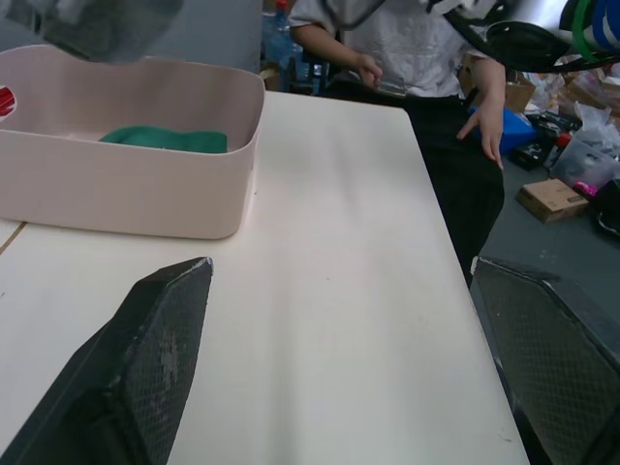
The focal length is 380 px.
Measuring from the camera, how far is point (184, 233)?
1.094 feet

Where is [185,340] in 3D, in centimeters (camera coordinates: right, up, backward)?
(-2.5, -2.2, -7.8)

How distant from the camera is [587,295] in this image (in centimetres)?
6.9

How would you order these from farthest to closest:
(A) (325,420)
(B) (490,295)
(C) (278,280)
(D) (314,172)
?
(D) (314,172)
(C) (278,280)
(A) (325,420)
(B) (490,295)

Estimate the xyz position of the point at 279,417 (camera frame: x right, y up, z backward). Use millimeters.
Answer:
(-19, -116, -238)

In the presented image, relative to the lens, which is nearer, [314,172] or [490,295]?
[490,295]

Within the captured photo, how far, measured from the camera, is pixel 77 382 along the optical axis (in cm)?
5.6

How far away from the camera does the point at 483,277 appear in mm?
93

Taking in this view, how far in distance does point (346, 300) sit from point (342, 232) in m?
0.084

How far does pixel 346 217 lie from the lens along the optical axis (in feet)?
1.300

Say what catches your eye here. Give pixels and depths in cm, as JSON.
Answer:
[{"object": "person", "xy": [407, 48], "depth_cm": 97.1}]

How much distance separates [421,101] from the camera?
3.410 ft

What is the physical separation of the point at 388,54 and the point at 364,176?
0.673 m

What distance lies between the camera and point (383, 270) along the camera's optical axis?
1.125 feet

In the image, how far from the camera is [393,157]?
1.624ft

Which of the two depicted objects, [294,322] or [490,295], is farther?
[294,322]

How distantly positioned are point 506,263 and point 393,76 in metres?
1.030

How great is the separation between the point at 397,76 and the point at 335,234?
78.7 cm
